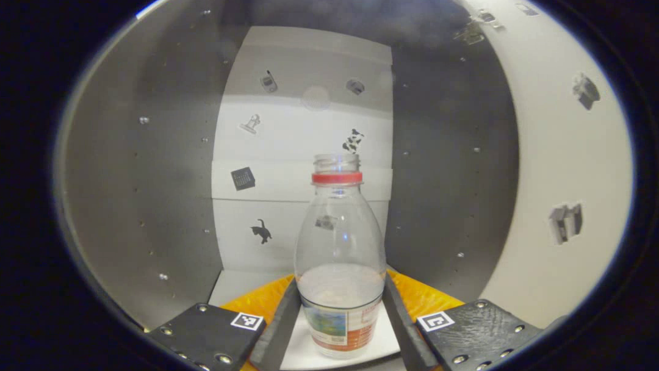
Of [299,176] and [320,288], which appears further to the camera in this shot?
[299,176]

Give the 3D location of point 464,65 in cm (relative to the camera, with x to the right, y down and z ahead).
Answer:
(19.8, -20.2, 18.3)

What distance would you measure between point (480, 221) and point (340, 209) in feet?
0.664

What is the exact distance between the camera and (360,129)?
0.378 meters

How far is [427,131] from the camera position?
0.288 m

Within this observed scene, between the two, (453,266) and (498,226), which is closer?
(498,226)

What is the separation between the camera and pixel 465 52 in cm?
17.1

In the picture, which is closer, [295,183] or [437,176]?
[437,176]

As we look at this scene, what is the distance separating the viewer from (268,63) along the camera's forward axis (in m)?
0.320

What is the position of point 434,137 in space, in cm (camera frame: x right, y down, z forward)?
(16.9, -8.7, 27.4)

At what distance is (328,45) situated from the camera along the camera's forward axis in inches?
13.64

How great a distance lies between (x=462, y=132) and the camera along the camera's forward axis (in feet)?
0.709

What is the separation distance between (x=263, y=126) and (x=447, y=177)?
1.072 feet

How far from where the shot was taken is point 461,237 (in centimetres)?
21.4

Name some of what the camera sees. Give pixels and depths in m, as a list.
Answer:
- cabinet shelf (238,280): 0.298 m

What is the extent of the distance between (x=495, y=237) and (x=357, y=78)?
0.424 m

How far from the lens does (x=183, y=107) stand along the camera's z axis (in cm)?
16.7

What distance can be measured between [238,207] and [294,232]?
11.8cm
